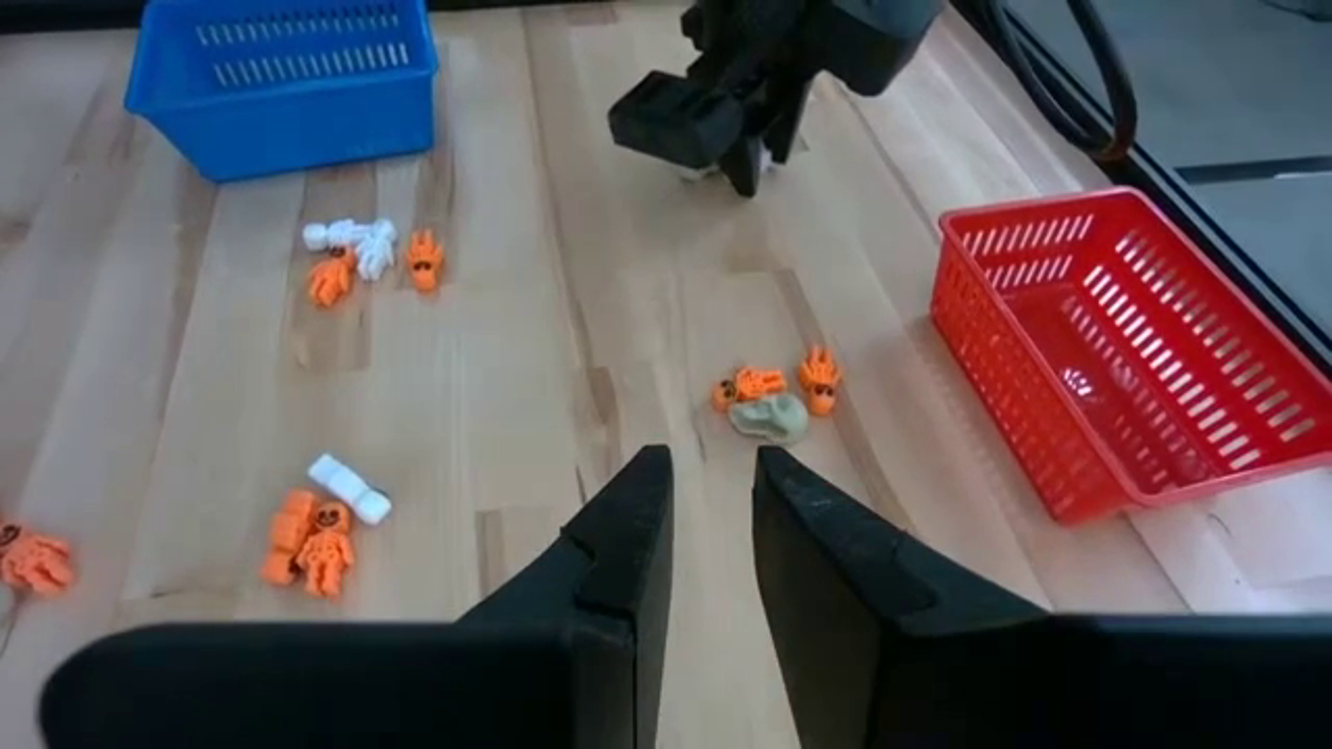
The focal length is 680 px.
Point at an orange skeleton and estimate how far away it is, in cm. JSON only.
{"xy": [34, 554], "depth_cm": 24.8}
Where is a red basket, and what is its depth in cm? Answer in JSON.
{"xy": [1158, 404], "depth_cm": 31.9}
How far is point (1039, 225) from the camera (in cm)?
33.1
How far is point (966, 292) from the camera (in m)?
0.311
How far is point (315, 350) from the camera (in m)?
0.321
